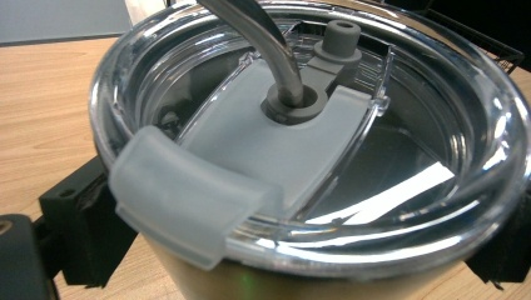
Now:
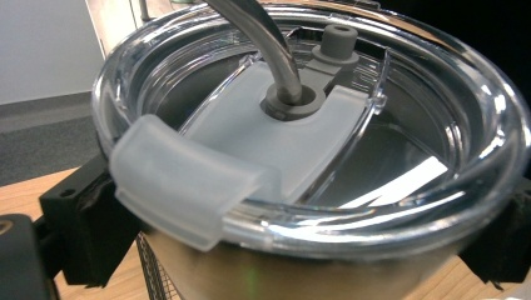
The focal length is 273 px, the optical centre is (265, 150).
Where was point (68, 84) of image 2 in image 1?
[87, 25]
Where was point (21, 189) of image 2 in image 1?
[52, 48]
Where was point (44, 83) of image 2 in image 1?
[64, 22]
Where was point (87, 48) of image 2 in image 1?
out of view
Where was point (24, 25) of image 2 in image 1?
out of view
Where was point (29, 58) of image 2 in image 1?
out of view
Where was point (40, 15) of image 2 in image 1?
out of view
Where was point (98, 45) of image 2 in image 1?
out of view
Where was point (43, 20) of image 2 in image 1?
out of view
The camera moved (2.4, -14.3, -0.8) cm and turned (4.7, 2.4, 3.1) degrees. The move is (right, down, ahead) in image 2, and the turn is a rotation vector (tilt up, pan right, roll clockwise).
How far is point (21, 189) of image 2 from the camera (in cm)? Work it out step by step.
Same point in image 1: (52, 48)
Lens distortion: small
Corrected for the turn = (52, 48) rotated by (-4.7, -2.4, -3.1) degrees = (34, 82)
Disparity in y = 82 - 189 = -107 px
Pixels from centre = 82 - 150 = -68 px
Depth = (focal length * move down - pixels from centre * move ahead) / disparity = (273 * (-14.3) - (-68) * (-0.8)) / (-107) = (-3903.9 - 54.4) / (-107) = -3958.3 / (-107) = 37.0 cm
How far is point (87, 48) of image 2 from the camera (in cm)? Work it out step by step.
Same point in image 1: out of view, so can't triangulate
Depth by eye ≈ 141.8 cm
